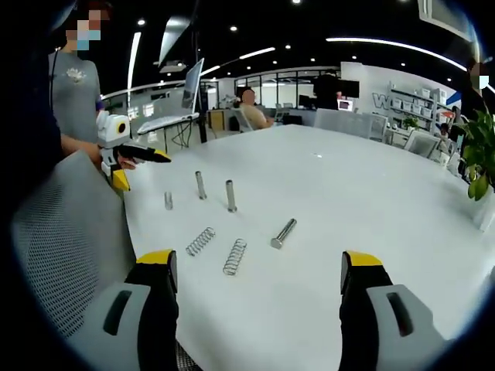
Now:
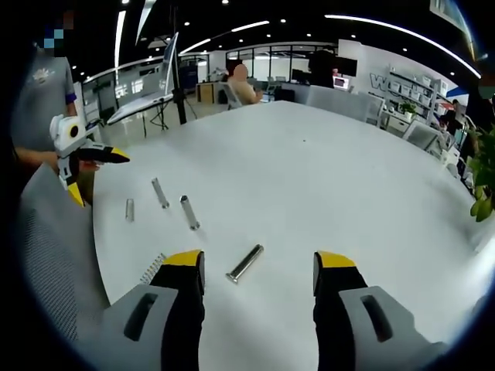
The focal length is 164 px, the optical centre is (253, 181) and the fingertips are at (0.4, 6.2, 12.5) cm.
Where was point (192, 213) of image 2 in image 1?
[232, 197]
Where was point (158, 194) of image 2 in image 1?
[199, 185]
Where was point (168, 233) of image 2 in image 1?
[208, 215]
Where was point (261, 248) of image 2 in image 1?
[295, 221]
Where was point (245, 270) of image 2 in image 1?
[283, 237]
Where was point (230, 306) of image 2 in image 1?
[272, 265]
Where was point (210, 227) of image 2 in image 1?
[246, 210]
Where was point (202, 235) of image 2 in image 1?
[240, 215]
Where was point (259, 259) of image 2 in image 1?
[294, 230]
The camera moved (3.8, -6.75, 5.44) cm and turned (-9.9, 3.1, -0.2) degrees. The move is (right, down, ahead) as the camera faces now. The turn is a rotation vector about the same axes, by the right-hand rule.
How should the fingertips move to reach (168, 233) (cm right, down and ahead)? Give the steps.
Same point in image 1: (208, 215)
Lens distortion: too large to triangulate
Estimated depth ≈ 21.5 cm
Right of the camera ≈ -13.0 cm
Down from the camera ≈ 7.8 cm
Offset = (right, down, depth) - fingertips = (-13.0, 7.8, 21.5) - (0.4, 6.2, 12.5) = (-13.4, 1.6, 9.0) cm
Between the fingers? no
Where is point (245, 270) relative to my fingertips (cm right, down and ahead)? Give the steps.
Same point in image 1: (283, 237)
Lens distortion: too large to triangulate
Estimated depth ≈ 17.6 cm
Right of the camera ≈ -1.0 cm
Down from the camera ≈ 10.7 cm
Offset = (right, down, depth) - fingertips = (-1.0, 10.7, 17.6) - (0.4, 6.2, 12.5) = (-1.4, 4.5, 5.1) cm
Between the fingers? no
